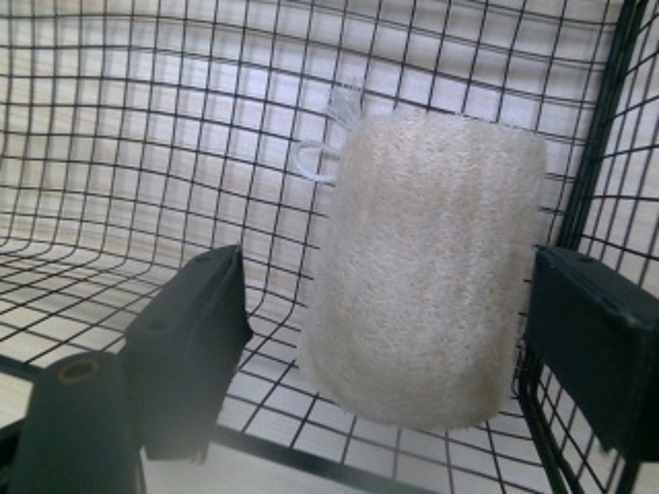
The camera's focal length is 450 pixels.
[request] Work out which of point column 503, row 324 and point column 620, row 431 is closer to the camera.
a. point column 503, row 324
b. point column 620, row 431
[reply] b. point column 620, row 431
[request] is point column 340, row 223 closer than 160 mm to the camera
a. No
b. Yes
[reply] b. Yes
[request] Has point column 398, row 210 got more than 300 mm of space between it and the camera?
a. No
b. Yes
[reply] a. No
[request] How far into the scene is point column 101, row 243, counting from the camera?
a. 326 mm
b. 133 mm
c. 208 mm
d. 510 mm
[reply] c. 208 mm
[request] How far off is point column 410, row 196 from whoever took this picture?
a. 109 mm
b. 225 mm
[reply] a. 109 mm
